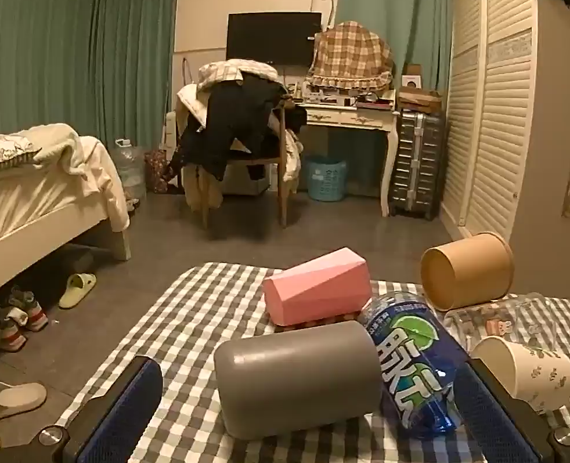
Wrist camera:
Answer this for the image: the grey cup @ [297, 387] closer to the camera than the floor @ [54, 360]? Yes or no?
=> Yes
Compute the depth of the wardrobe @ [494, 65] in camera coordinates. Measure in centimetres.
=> The depth is 143.8cm.
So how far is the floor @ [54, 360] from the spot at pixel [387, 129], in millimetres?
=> My estimate is 2139mm.
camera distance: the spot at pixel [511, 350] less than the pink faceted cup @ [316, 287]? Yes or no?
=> Yes
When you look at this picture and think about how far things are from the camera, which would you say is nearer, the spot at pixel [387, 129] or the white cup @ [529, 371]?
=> The white cup @ [529, 371] is nearer the lens.
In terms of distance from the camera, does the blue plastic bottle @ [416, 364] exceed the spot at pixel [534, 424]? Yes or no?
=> Yes
